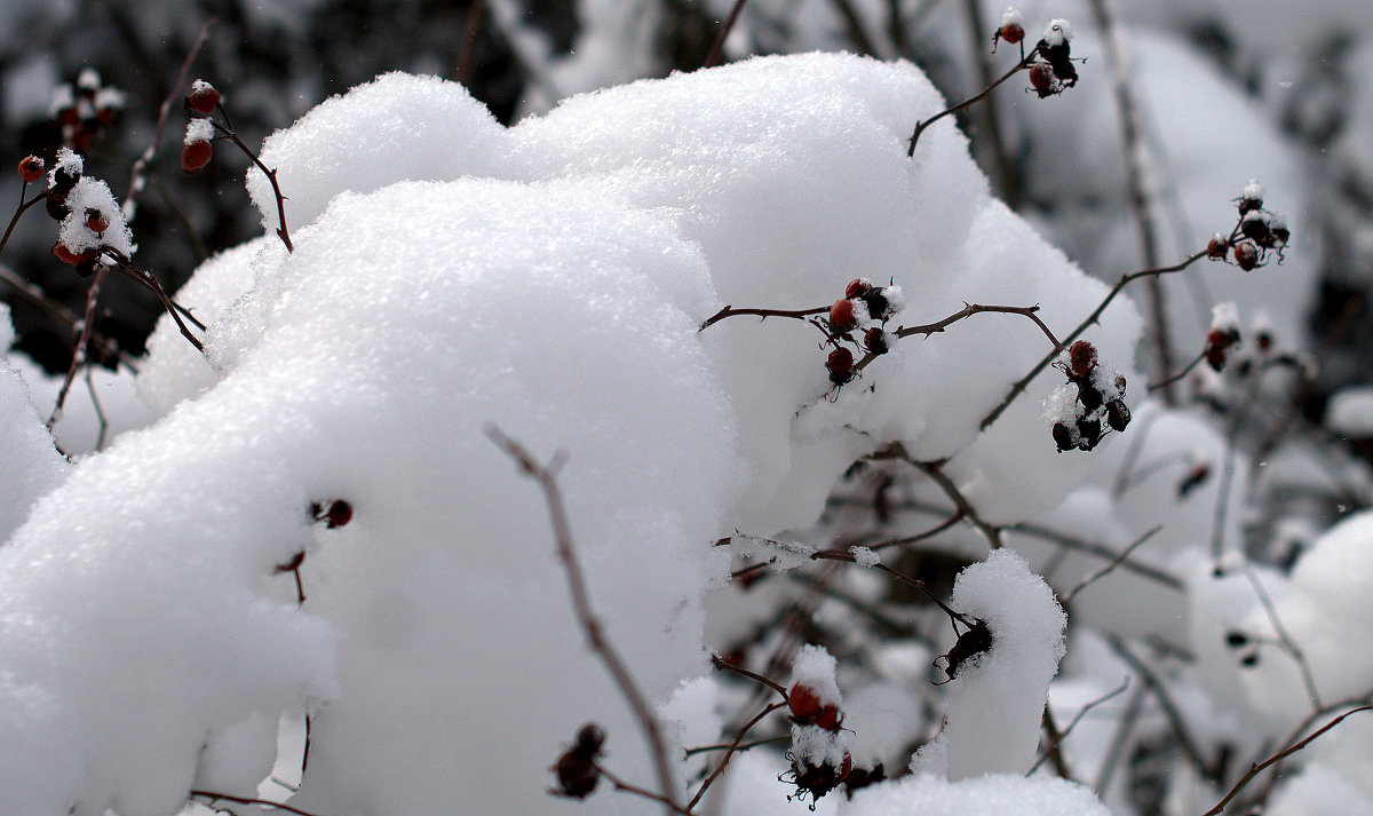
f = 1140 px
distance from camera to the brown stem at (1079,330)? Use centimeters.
40.2

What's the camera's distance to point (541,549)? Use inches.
11.1

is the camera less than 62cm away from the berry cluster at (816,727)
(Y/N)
Y

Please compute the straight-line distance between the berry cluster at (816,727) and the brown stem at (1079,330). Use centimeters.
18.0

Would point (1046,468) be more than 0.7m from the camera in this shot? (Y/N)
N

